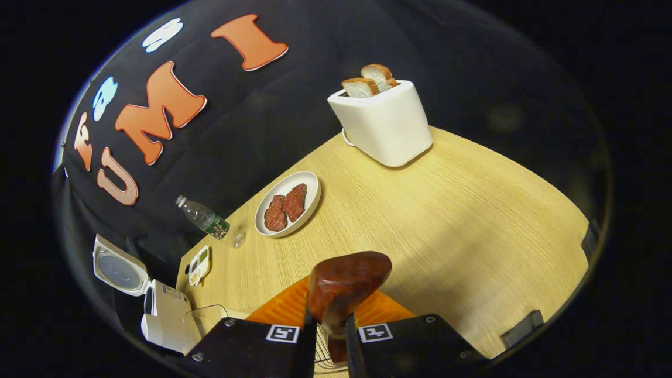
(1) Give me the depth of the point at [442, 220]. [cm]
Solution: I'd estimate 23.1 centimeters.
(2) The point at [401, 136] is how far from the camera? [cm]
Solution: The depth is 28.9 centimeters.
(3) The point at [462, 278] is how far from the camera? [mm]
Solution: It's roughly 159 millimeters from the lens.
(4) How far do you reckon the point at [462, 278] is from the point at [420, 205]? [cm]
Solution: Looks like 14.4 centimeters.
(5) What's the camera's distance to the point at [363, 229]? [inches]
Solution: Roughly 11.7 inches from the viewpoint.
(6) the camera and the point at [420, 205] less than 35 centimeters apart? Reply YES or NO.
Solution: YES
